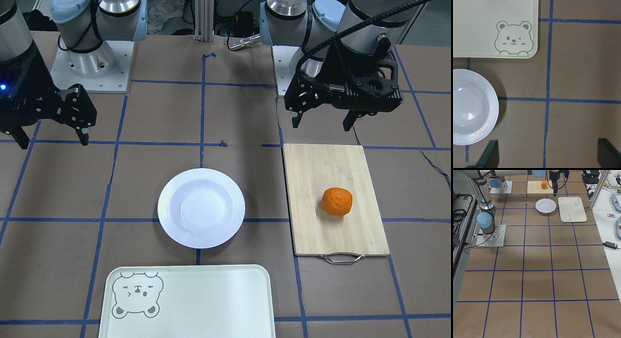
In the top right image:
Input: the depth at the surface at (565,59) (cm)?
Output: 49.2 cm
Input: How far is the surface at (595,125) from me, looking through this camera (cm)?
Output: 50.6 cm
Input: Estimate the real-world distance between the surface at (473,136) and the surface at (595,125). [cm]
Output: 37.1 cm
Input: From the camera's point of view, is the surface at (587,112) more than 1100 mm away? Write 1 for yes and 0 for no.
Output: 0
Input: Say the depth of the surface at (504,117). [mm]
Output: 503 mm
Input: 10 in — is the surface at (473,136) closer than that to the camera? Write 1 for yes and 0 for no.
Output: 0
